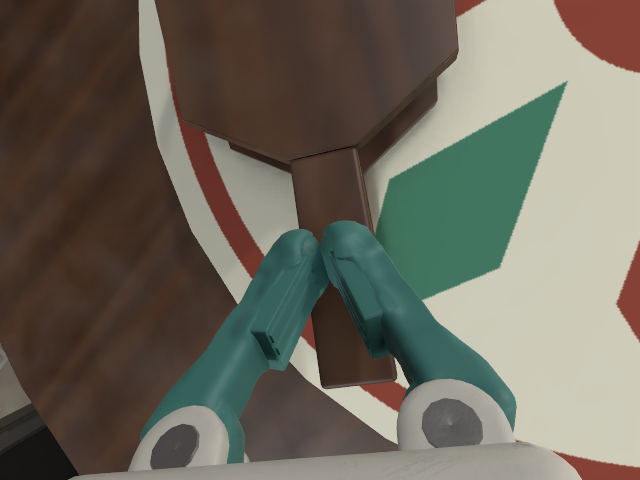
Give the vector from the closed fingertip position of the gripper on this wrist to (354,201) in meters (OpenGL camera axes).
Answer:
(0.011, 0.018, -0.016)

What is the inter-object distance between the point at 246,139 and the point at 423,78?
2.98 inches

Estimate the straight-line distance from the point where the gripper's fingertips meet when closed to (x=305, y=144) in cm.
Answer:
4.9

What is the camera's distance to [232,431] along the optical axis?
0.074 meters

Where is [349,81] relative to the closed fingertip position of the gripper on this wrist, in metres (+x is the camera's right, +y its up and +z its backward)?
(0.010, 0.068, -0.025)

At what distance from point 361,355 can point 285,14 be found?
147 millimetres

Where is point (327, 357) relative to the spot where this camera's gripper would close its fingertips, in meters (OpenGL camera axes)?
(0.001, -0.039, -0.009)

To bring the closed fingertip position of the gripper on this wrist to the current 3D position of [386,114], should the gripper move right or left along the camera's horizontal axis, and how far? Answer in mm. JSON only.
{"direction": "right", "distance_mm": 24}

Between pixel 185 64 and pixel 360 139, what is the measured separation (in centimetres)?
9.0

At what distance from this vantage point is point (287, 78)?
154mm

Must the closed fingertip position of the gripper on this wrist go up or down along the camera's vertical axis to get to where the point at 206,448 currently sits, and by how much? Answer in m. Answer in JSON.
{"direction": "down", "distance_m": 0.035}

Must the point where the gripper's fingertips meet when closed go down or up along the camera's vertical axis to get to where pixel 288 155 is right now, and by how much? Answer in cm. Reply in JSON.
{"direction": "up", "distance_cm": 3.8}

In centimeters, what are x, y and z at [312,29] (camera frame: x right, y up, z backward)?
(-0.3, 9.1, -15.5)

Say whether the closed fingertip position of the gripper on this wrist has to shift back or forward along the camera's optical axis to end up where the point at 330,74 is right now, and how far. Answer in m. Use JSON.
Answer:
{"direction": "forward", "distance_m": 0.027}

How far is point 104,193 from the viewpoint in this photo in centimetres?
23.8

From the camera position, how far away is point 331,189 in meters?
0.142

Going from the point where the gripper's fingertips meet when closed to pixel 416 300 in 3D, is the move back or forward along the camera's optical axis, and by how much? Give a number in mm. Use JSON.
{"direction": "back", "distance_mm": 38}

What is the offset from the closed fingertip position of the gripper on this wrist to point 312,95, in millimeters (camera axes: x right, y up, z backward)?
(-5, 64, -27)

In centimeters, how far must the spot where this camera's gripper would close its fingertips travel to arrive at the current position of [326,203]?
2.6

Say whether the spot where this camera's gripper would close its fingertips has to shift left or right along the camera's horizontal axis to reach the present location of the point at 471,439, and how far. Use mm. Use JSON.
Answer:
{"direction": "right", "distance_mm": 22}
